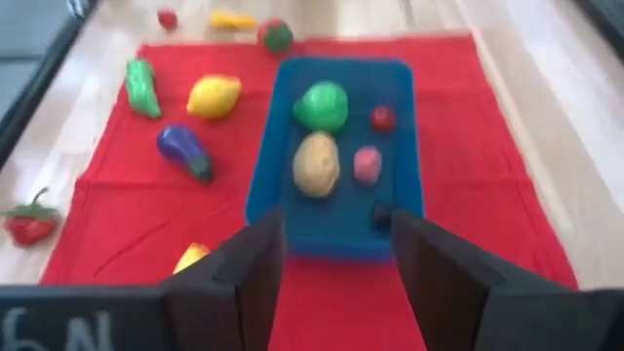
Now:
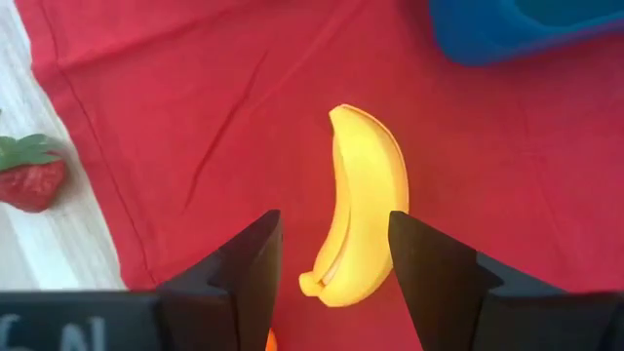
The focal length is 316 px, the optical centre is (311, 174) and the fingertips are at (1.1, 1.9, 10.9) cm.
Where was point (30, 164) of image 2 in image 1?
[36, 219]
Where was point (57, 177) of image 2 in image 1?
[43, 232]
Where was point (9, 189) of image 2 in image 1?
[17, 227]
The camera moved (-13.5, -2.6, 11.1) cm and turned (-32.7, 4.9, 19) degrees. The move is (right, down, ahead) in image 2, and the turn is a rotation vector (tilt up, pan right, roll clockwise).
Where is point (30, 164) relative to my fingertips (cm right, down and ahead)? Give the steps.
Match in image 1: (36, 219)
Lens distortion: small
Corrected for the turn = (36, 219) rotated by (32.7, -4.9, -19) degrees = (-13, 135)
Disparity in x = -13 − 30 = -43 px
Pixels from centre = -13 − 311 = -324 px
Depth = (focal length × move right − pixels from centre × move ahead) / disparity = (316 × (-13.5) − (-324) × 11.1) / (-43) = (-4266 − (-3596.4)) / (-43) = -669.6 / (-43) = 15.6 cm
Right of the camera ≈ -14.1 cm
Down from the camera ≈ -0.5 cm
Offset = (right, down, depth) − fingertips = (-14.1, -0.5, 15.6) − (1.1, 1.9, 10.9) = (-15.2, -2.4, 4.7) cm
Would closing now pinch that exact spot? no
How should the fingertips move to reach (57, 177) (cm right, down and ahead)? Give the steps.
Match in image 1: (43, 232)
Lens distortion: small
Corrected for the turn = (43, 232) rotated by (32.7, -4.9, -19) degrees = (5, 144)
Disparity in x = 5 − 57 = -52 px
Pixels from centre = 5 − 311 = -306 px
Depth = (focal length × move right − pixels from centre × move ahead) / disparity = (316 × (-13.5) − (-306) × 11.1) / (-52) = (-4266 − (-3396.6)) / (-52) = -869.4 / (-52) = 16.7 cm
Right of the camera ≈ -13.6 cm
Down from the camera ≈ 0.2 cm
Offset = (right, down, depth) − fingertips = (-13.6, 0.2, 16.7) − (1.1, 1.9, 10.9) = (-14.7, -1.7, 5.8) cm
Would closing now pinch that exact spot? no
